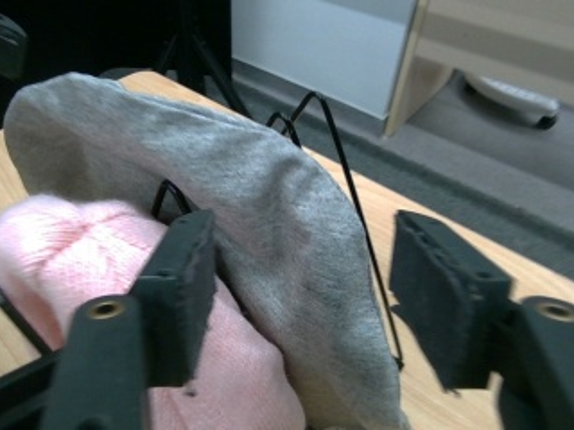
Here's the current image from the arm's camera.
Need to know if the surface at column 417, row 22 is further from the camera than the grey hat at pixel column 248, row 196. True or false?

True

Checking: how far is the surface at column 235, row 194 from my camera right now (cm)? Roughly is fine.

13 cm

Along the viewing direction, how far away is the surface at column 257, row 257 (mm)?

142 mm

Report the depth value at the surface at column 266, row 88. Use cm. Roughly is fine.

167 cm

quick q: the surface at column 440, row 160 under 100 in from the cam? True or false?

True

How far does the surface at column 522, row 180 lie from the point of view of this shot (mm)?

1343 mm

